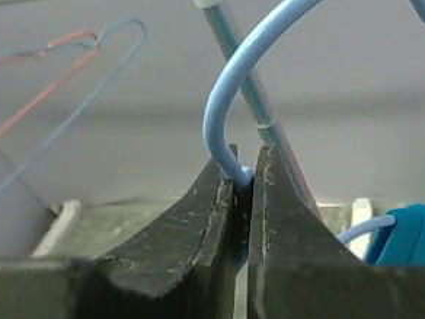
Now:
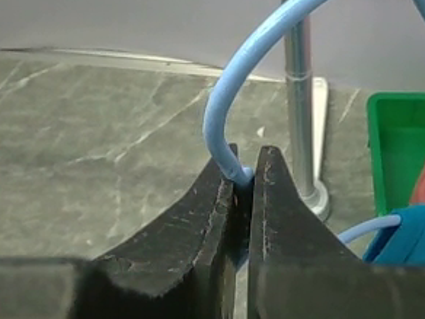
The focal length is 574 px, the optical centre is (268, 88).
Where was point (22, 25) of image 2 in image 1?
[114, 182]
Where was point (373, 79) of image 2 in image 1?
[412, 193]
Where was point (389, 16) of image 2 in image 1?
[411, 136]
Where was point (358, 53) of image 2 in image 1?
[394, 171]
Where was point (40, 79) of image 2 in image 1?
[130, 227]
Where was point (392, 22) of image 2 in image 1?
[415, 141]
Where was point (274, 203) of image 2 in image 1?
on the gripper
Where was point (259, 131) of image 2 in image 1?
hidden
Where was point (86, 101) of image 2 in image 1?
hidden
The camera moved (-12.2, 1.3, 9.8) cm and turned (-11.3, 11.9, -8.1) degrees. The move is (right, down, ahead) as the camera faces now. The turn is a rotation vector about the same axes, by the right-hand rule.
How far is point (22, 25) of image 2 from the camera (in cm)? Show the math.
In image 1: (114, 182)
Lens distortion: small
With the camera's turn undone = (114, 182) rotated by (11.3, -11.9, 8.1) degrees = (-26, 38)
Disparity in x = -26 − 22 = -48 px
Pixels from centre = -26 − 268 = -294 px
Depth = (focal length × move right − pixels from centre × move ahead) / disparity = (574 × (-12.2) − (-294) × 9.8) / (-48) = (-7002.8 − (-2881.2)) / (-48) = -4121.6 / (-48) = 85.9 cm
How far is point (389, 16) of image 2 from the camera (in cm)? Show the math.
In image 1: (411, 136)
Lens distortion: small
With the camera's turn undone = (411, 136) rotated by (11.3, -11.9, 8.1) degrees = (289, 33)
Disparity in x = 289 − 389 = -100 px
Pixels from centre = 289 − 268 = 21 px
Depth = (focal length × move right − pixels from centre × move ahead) / disparity = (574 × (-12.2) − 21 × 9.8) / (-100) = (-7002.8 − 205.8) / (-100) = -7208.6 / (-100) = 72.1 cm
